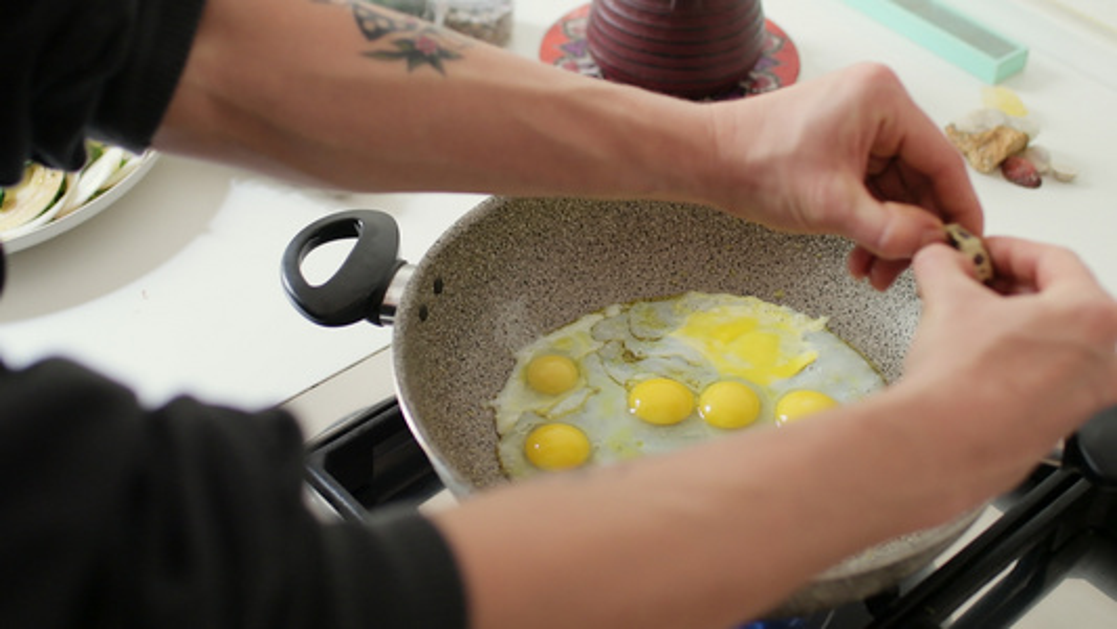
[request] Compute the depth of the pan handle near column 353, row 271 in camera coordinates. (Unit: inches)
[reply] 29.1 inches.
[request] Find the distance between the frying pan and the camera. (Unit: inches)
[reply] 32.1 inches.
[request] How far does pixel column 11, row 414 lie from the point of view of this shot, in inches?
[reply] 19.3 inches.
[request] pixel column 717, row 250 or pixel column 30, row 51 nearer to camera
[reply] Pixel column 30, row 51.
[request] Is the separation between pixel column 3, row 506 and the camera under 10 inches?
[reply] Nope.
